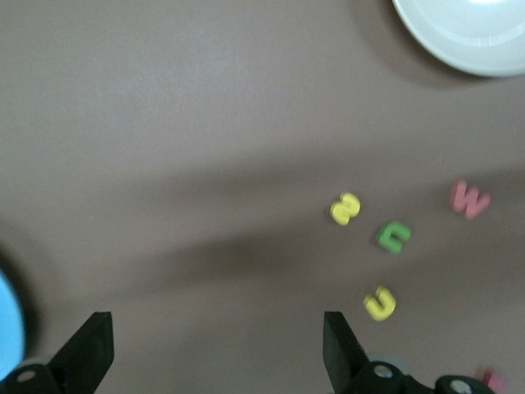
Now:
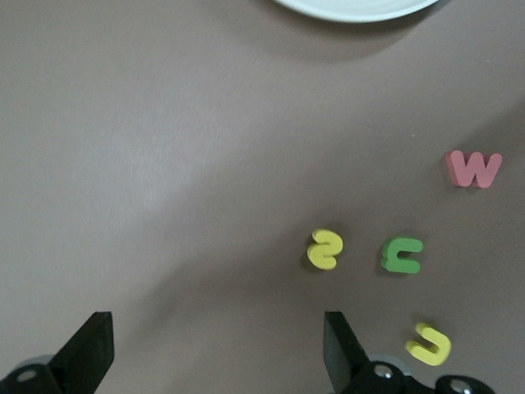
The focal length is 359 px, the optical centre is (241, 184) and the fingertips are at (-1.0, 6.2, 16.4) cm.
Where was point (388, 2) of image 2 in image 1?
[472, 59]
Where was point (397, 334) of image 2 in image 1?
[363, 288]
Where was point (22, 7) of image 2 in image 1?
out of view
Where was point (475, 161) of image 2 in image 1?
[472, 192]
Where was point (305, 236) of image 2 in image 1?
[334, 194]
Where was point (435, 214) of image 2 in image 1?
[428, 218]
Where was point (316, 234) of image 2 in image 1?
[344, 195]
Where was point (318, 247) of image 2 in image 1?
[340, 206]
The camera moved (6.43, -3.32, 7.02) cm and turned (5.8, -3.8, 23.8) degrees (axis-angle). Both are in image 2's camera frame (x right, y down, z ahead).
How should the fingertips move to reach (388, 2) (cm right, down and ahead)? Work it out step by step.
In image 1: (472, 59)
Lens distortion: small
Corrected for the turn = (472, 59) rotated by (-5.8, 3.8, -23.8) degrees = (432, 7)
Shift in x = 432 - 388 = 44 px
Pixels from centre = 432 - 241 = 191 px
Depth = (focal length * move right - pixels from centre * move ahead) / shift = (359 * 6.43 - 191 * 7.02) / 44 = (2308.37 - 1340.82) / 44 = 967.55 / 44 = 22.0 cm
Right of the camera ≈ 9.1 cm
Down from the camera ≈ -11.3 cm
From the fingertips = (right, down, depth) - fingertips = (9.1, -11.3, 22.0) - (-1.0, 6.2, 16.4) = (10.1, -17.5, 5.6) cm
Between the fingers? no
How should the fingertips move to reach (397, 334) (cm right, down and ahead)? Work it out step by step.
In image 1: (363, 288)
Lens distortion: small
Corrected for the turn = (363, 288) rotated by (-5.8, 3.8, -23.8) degrees = (435, 264)
Shift in y = 264 - 334 = -70 px
Pixels from centre = 264 - 184 = 80 px
Depth = (focal length * move down - pixels from centre * move ahead) / shift = (359 * (-3.32) - 80 * 7.02) / (-70) = (-1191.88 - 561.6) / (-70) = -1753.48 / (-70) = 25.0 cm
Right of the camera ≈ 10.9 cm
Down from the camera ≈ 10.6 cm
From the fingertips = (right, down, depth) - fingertips = (10.9, 10.6, 25.0) - (-1.0, 6.2, 16.4) = (11.9, 4.4, 8.6) cm
Between the fingers? no
